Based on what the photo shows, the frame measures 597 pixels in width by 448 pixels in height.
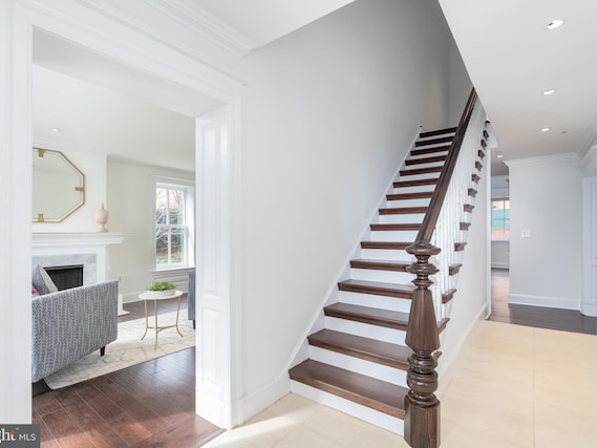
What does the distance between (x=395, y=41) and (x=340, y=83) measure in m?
1.89

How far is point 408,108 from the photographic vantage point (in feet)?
15.9

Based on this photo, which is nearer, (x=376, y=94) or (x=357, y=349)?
(x=357, y=349)

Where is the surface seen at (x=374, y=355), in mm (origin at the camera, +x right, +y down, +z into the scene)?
(527, 912, 2266)

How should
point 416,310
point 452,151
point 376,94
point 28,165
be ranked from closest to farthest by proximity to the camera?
point 28,165 → point 416,310 → point 452,151 → point 376,94

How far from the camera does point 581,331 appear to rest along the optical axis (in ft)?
13.1

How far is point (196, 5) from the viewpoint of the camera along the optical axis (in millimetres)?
1714

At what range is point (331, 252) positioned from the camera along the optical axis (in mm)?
2978

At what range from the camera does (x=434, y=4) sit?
6.01m

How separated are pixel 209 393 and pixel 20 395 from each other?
111 centimetres

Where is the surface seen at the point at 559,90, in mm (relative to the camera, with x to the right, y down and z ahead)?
(2255, -1149, 2787)

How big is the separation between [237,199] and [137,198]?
4673 mm

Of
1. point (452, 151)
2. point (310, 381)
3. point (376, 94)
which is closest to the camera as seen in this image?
point (310, 381)

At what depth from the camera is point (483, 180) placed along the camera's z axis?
4.14 metres

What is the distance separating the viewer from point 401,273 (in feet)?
9.75

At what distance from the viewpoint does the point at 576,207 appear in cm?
501

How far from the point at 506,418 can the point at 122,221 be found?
19.3 ft

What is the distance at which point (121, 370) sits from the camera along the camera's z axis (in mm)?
2891

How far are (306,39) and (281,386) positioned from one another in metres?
2.70

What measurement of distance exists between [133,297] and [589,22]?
259 inches

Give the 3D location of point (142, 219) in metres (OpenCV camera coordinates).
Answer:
(-2.86, -0.08, 6.04)

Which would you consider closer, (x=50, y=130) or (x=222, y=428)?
(x=222, y=428)
